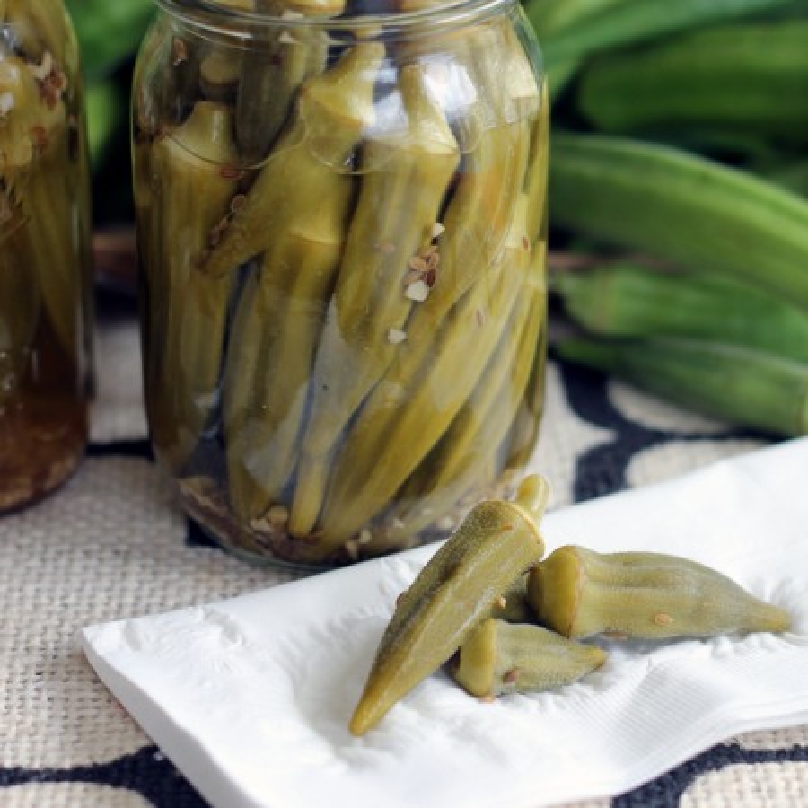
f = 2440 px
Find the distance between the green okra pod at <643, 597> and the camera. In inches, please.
17.6 inches, roughly.

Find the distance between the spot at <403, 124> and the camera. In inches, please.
17.2 inches, roughly.

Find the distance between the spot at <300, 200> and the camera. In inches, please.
17.3 inches, roughly.

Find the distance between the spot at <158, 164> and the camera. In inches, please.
17.9 inches, roughly.

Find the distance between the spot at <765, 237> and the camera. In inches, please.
21.6 inches, roughly.

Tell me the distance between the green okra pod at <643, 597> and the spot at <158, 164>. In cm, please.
They're about 12.0 centimeters apart.

